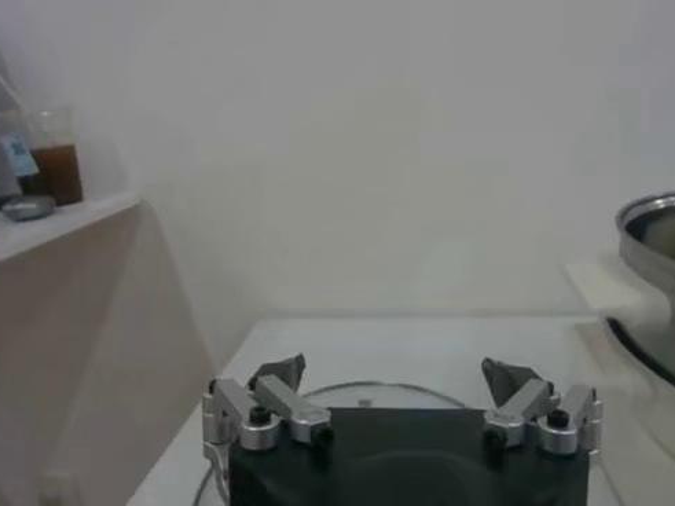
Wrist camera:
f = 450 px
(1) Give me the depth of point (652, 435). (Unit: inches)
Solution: approx. 11.0 in
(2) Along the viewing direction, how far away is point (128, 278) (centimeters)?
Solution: approx. 76.3 cm
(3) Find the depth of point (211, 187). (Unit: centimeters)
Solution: approx. 68.4 cm
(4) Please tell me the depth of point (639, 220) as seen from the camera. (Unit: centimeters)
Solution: approx. 35.0 cm
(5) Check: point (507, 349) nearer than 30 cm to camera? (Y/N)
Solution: N
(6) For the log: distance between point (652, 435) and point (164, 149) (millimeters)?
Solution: approx. 669 mm
